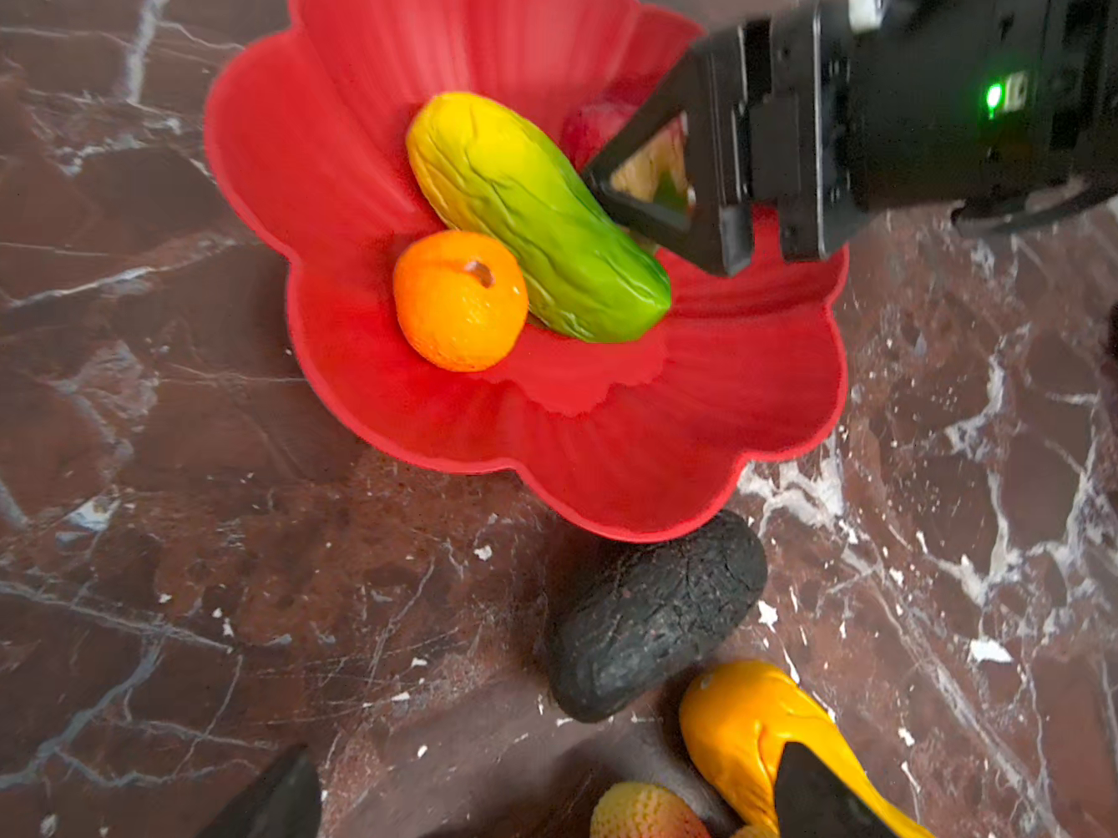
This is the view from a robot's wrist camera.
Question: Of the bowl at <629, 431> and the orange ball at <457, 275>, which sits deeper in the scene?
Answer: the bowl

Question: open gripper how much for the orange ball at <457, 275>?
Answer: 4.7 cm

